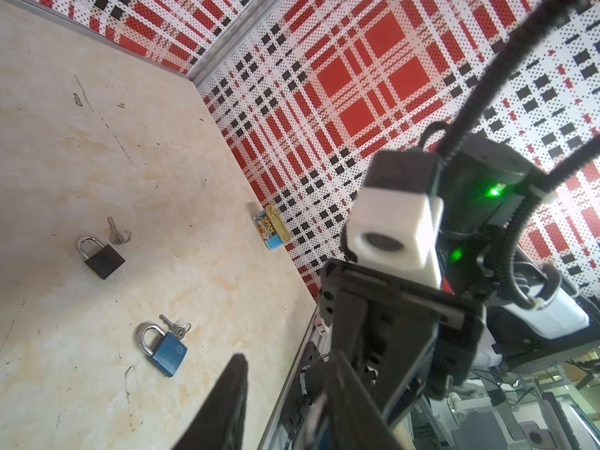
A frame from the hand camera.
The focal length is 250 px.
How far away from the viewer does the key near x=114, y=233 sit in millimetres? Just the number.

324

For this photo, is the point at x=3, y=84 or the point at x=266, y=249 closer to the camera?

point at x=3, y=84

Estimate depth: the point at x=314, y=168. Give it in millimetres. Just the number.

732

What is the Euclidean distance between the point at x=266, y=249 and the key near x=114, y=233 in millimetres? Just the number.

356

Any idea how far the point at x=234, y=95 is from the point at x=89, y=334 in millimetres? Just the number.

685

